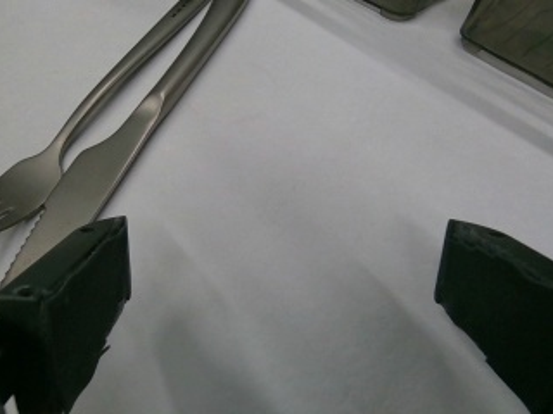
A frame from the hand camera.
### Say the depth of the surface at x=57, y=206.
Options: 12.0 centimeters | 5.7 centimeters
12.0 centimeters

### Camera distance of the surface at x=286, y=92?
Options: 16.0 centimeters | 3.7 centimeters | 7.6 centimeters
16.0 centimeters

### The surface at x=294, y=128 is how far from the surface at x=356, y=199?
Options: 1.9 centimeters | 3.9 centimeters | 1.0 centimeters | 0.5 centimeters
3.9 centimeters

### Please tell me the depth of the surface at x=294, y=128 as seen from the camera.
Options: 8.0 centimeters | 14.9 centimeters | 2.3 centimeters | 4.3 centimeters
14.9 centimeters

### What's the depth to the surface at x=234, y=204?
Options: 12.8 centimeters | 22.9 centimeters | 40.8 centimeters
12.8 centimeters

### Along the viewing direction, how far away is the surface at x=488, y=149?
Options: 23.0 centimeters | 14.7 centimeters
14.7 centimeters

### the depth at the surface at x=251, y=216?
Options: 27.3 centimeters | 12.6 centimeters
12.6 centimeters

### If I'm looking through this camera, how far away is the surface at x=356, y=199?
Options: 4.8 centimeters | 7.9 centimeters | 2.9 centimeters | 13.2 centimeters
13.2 centimeters

